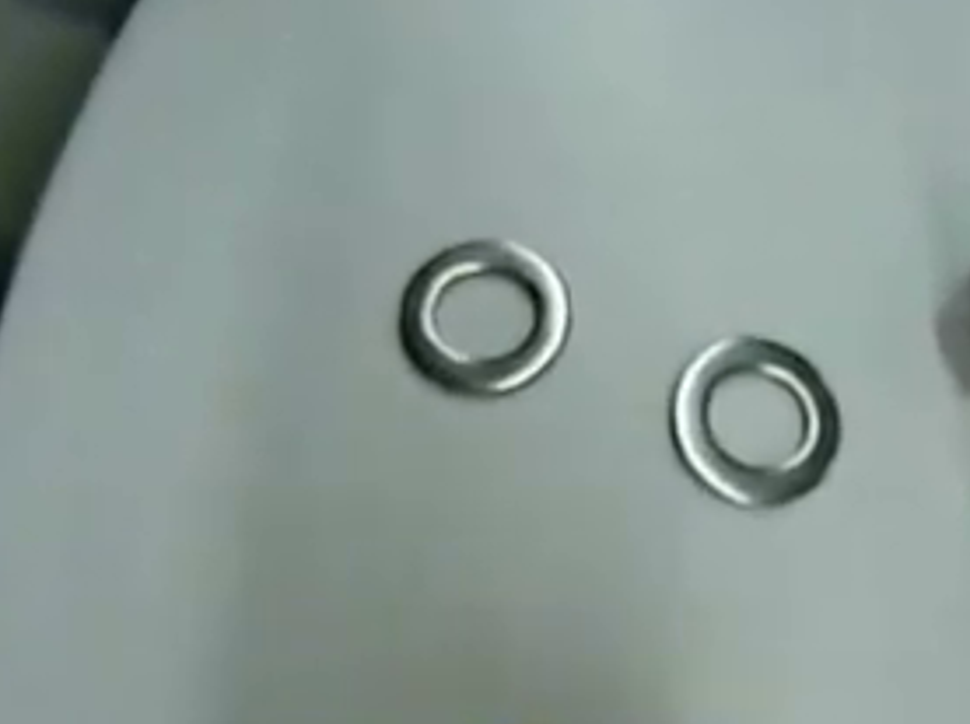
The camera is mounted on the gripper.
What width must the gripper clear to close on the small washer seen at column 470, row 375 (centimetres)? approx. 3.5 cm
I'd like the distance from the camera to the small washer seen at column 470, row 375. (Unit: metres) approx. 0.147 m
